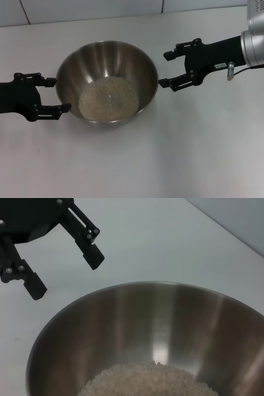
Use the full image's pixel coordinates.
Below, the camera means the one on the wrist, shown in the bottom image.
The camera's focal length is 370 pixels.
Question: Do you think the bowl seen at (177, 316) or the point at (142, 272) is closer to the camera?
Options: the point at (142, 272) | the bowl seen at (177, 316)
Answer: the bowl seen at (177, 316)

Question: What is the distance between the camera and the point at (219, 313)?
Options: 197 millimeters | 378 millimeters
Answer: 378 millimeters

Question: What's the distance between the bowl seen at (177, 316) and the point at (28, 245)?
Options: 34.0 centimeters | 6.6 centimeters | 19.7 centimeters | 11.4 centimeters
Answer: 34.0 centimeters

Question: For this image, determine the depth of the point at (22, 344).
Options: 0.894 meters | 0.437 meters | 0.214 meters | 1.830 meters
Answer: 0.437 meters

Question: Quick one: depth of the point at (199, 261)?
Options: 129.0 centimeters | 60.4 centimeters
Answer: 60.4 centimeters

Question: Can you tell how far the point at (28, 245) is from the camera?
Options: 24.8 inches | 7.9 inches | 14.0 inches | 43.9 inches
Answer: 24.8 inches

